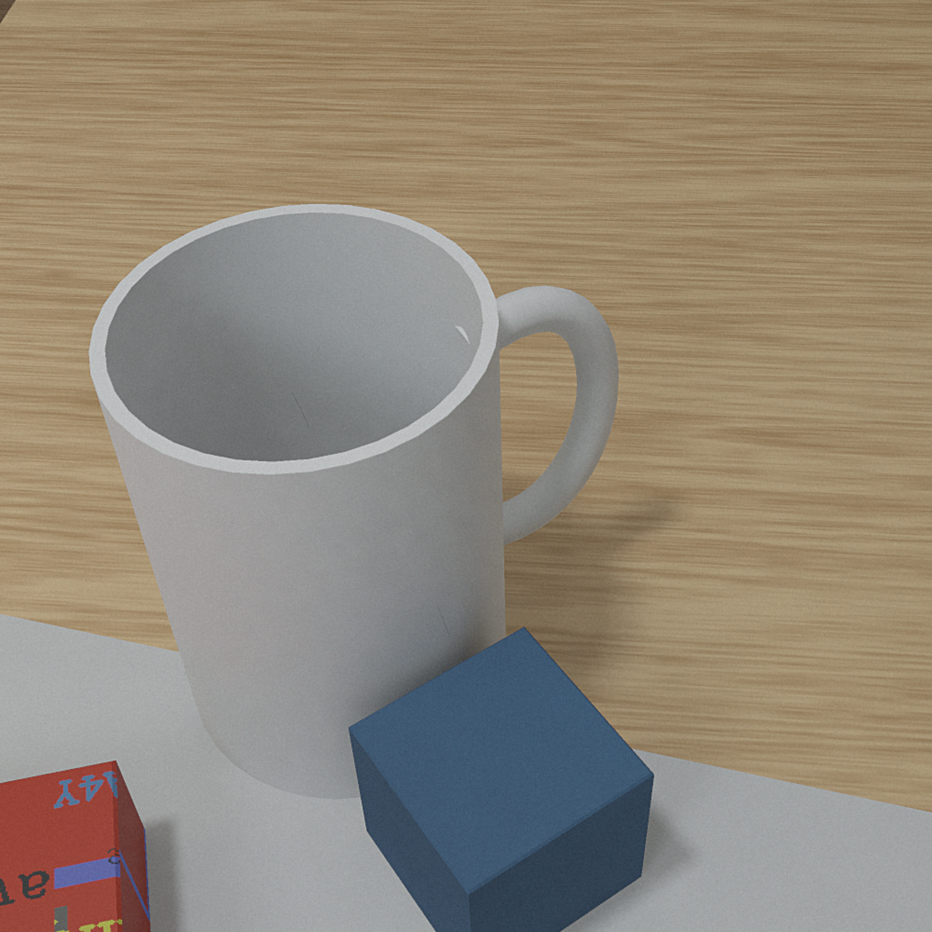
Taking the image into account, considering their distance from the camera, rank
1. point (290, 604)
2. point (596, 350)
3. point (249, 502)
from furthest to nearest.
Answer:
point (596, 350)
point (290, 604)
point (249, 502)

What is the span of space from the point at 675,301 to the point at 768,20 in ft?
0.600

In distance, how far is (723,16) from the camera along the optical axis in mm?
556

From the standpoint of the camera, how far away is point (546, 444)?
0.392 metres

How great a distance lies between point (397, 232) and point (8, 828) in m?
0.146

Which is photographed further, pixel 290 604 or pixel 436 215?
pixel 436 215

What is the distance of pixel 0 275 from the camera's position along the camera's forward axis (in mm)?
455

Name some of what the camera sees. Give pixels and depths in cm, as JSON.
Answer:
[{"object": "mug", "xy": [341, 537], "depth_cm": 24.9}]

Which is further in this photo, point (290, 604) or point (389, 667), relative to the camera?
point (389, 667)

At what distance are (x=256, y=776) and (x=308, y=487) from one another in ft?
0.354

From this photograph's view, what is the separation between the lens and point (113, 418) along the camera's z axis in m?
0.247

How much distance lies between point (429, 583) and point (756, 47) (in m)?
0.350

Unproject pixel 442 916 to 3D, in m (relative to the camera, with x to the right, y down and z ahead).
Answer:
(-0.005, 0.093, 0.280)

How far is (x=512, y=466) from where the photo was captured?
387mm

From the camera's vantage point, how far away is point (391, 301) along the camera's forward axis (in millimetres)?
300

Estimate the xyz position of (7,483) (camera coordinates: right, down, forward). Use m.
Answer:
(-0.131, 0.005, 0.389)

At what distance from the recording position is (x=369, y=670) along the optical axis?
281 millimetres

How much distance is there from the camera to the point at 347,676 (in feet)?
0.920
